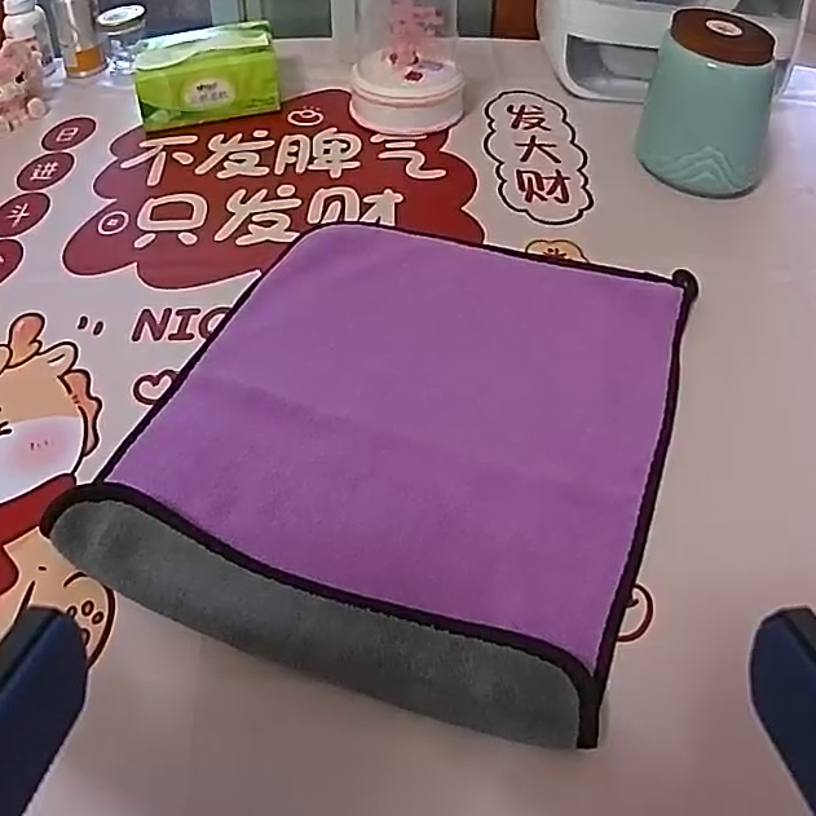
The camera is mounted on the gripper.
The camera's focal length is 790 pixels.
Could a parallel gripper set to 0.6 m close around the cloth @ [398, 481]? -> Yes.
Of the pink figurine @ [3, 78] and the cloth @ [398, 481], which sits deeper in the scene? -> The pink figurine.
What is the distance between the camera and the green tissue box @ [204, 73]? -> 0.672 m.
